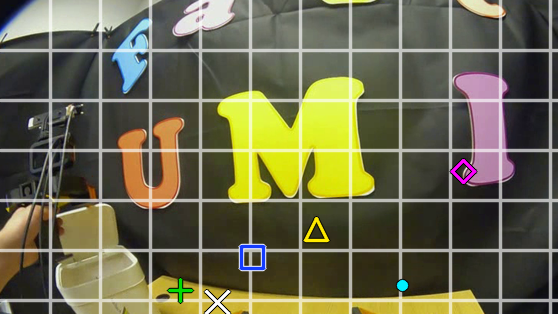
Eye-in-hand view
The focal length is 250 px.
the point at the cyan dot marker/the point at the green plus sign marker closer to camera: the point at the cyan dot marker
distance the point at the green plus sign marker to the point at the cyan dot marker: 71.8 centimeters
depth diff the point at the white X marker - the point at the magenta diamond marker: 17.1 centimeters
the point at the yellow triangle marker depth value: 55.3 centimeters
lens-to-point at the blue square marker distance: 61.7 centimeters
